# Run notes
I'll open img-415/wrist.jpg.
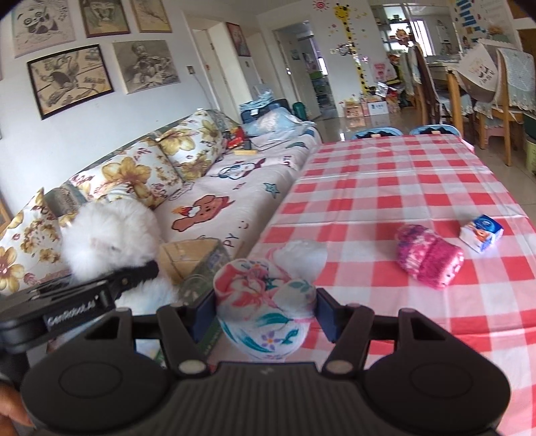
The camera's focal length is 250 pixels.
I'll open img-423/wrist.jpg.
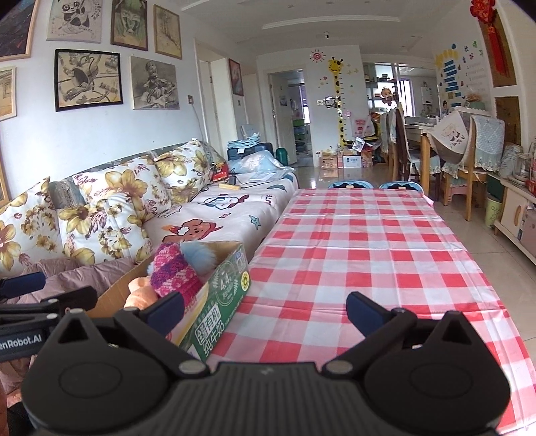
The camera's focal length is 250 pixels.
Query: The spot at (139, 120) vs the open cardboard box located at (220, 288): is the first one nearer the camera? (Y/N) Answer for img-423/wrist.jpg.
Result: N
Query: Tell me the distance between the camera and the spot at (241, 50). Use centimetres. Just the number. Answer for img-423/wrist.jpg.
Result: 305.2
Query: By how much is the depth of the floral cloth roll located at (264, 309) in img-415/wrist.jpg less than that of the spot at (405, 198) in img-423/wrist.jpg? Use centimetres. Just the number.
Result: 80.8
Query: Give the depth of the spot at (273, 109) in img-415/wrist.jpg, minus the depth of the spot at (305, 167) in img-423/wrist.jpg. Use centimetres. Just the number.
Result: -285.1
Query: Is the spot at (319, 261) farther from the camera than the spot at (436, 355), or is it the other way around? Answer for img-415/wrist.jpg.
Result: spot at (319, 261)
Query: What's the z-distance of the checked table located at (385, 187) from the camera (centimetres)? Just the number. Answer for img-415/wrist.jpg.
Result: 52.9
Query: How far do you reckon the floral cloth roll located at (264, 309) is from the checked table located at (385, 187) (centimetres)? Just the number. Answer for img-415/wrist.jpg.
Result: 51.9
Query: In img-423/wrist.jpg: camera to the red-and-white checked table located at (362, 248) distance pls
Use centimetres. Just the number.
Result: 60.1
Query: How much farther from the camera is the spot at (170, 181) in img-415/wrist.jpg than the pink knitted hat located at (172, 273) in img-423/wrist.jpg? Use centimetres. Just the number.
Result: 82.5
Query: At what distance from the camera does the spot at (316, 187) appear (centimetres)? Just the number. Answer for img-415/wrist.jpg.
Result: 63.9
